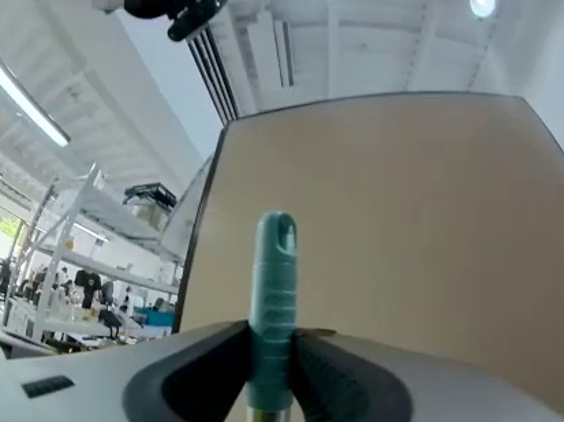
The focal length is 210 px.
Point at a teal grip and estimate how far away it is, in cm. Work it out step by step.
Pixel: (273, 286)
Edge pixels: (250, 311), (295, 311)
Apparent size = 295 − 250 = 45 px
Real size ≈ 2.2 cm
Depth = focal length × real size ÷ apparent size = 210 × 2.2 ÷ 45 = 10.3 cm
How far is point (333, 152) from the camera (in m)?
0.40
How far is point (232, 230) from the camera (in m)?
0.39
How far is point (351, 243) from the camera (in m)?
0.31
